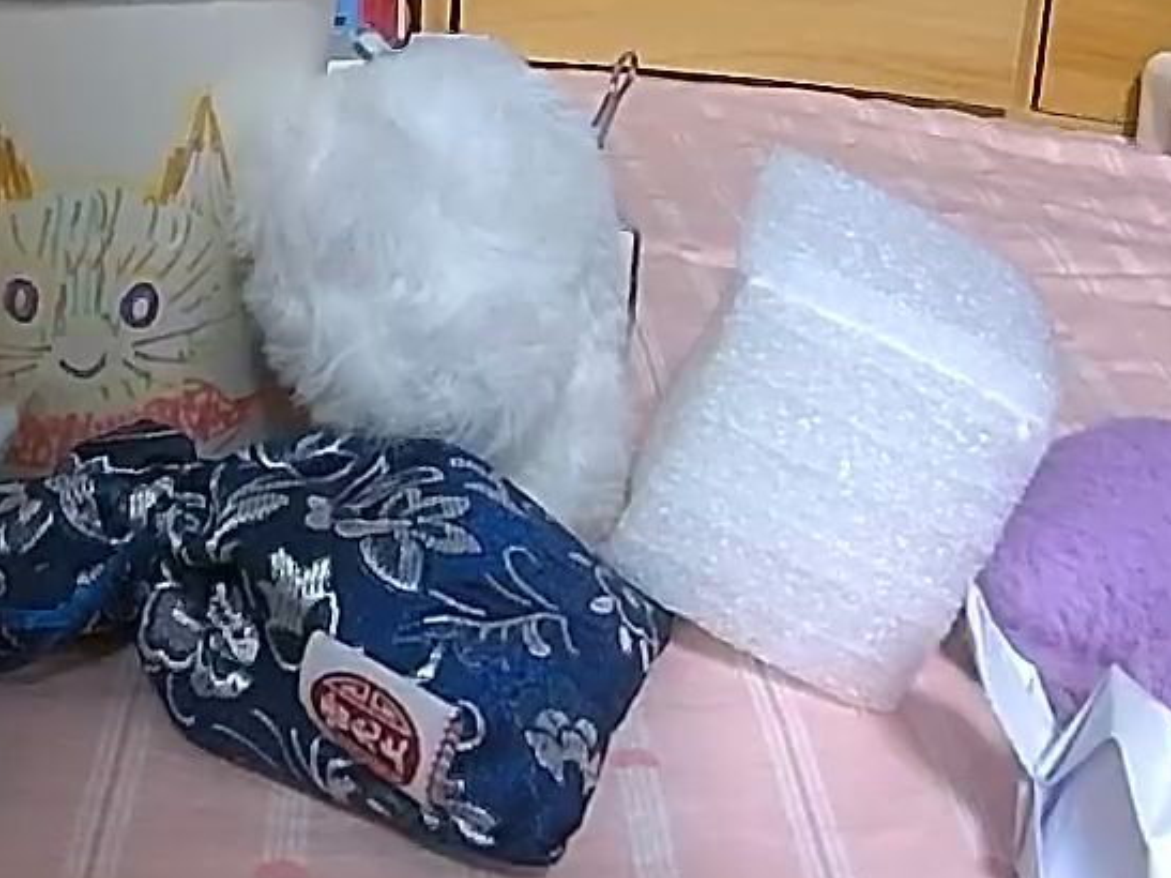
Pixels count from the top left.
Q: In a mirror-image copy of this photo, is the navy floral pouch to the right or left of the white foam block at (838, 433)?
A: Right.
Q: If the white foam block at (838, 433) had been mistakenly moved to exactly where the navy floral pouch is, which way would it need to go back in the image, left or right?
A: Right.
